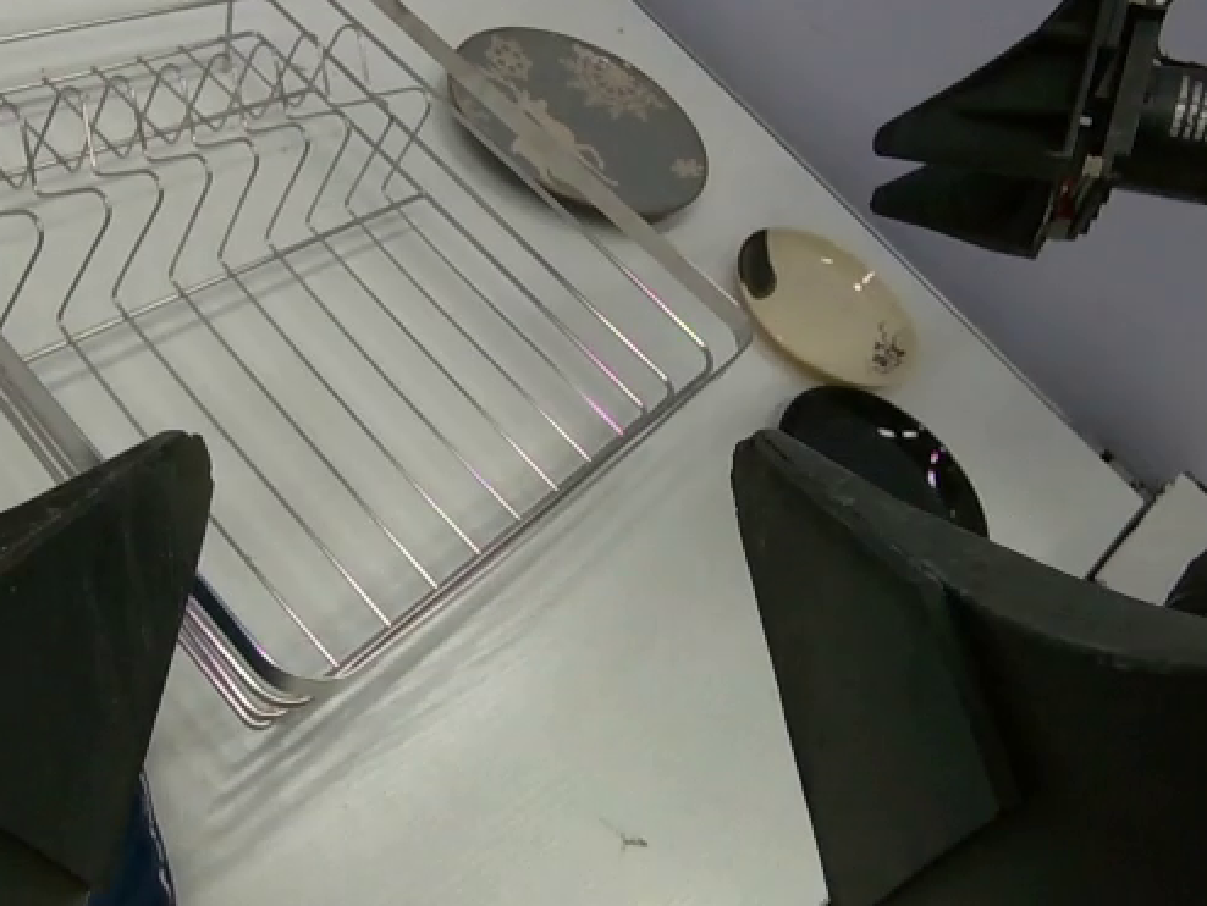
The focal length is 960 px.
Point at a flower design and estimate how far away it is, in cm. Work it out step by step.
Location: (602, 79)
Endpoints: (566, 58), (648, 113)
Size in pixels = √((648 - 566)² + (113 - 58)²) = 99 px
Real size ≈ 8.0 cm
Distance = focal length × real size / size in pixels = 960 × 8.0 / 99 = 77.6 cm
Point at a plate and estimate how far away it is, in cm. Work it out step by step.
Location: (812, 296)
Endpoints: (751, 235), (897, 380)
Size in pixels = √((897 - 751)² + (380 - 235)²) = 206 px
Real size ≈ 14.9 cm
Distance = focal length × real size / size in pixels = 960 × 14.9 / 206 = 69.4 cm
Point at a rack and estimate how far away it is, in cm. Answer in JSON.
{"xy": [184, 189], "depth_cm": 55.4}
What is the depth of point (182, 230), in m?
0.535
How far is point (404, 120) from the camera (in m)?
0.674
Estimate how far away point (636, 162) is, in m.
0.737
